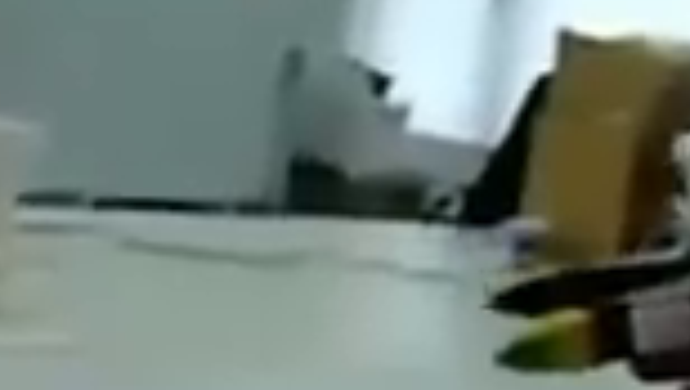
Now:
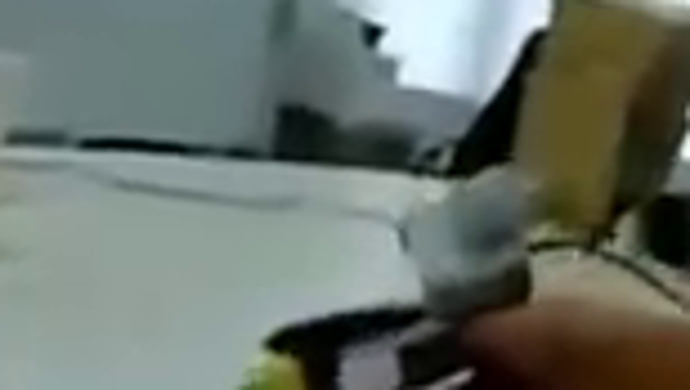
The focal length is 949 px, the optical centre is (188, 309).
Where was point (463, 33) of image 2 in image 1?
[470, 79]
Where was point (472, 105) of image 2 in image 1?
[481, 151]
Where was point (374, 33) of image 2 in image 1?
[381, 82]
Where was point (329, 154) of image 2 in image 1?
[341, 206]
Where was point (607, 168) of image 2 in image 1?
[614, 209]
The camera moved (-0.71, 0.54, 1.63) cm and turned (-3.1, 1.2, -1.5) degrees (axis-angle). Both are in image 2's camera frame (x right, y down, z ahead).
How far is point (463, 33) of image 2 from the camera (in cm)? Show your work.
In image 1: (470, 79)
Lens distortion: too large to triangulate
Depth by eye ≈ 273.8 cm
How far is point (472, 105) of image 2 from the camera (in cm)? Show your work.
In image 1: (481, 151)
Lens distortion: too large to triangulate
Depth by eye ≈ 273.5 cm
